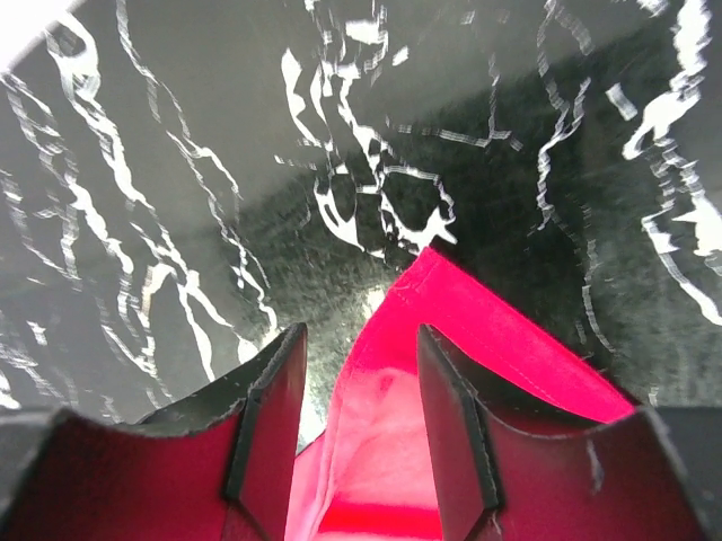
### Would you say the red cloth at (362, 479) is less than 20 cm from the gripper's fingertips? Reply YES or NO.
YES.

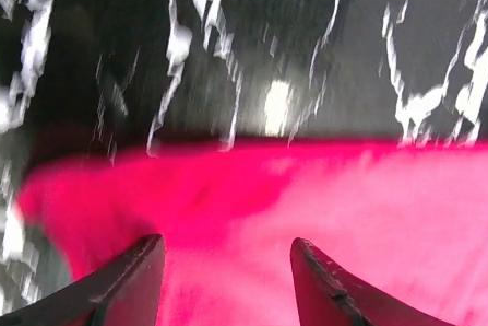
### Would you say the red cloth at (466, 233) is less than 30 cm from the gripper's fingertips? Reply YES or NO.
YES.

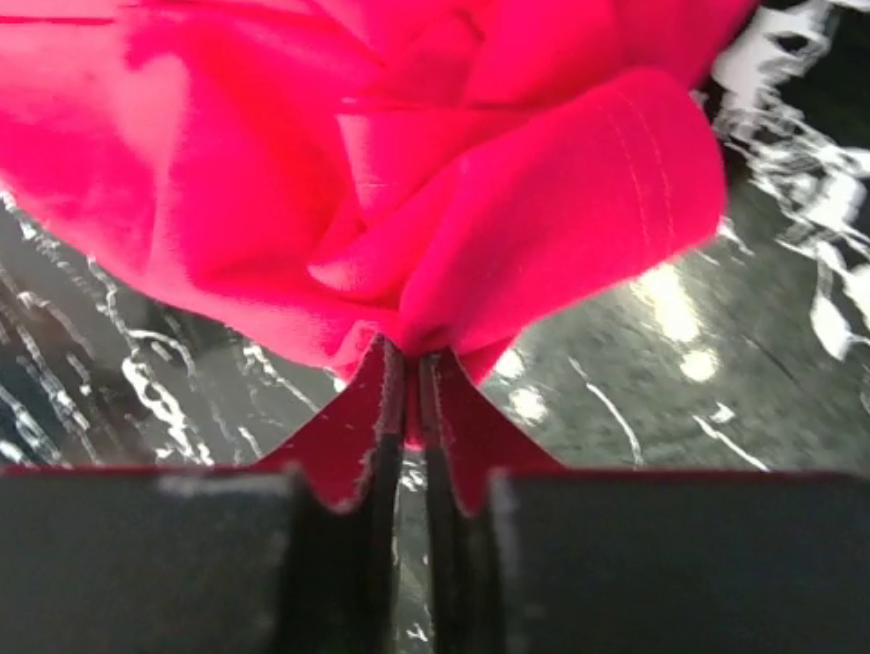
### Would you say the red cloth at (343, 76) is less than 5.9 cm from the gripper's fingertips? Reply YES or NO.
NO.

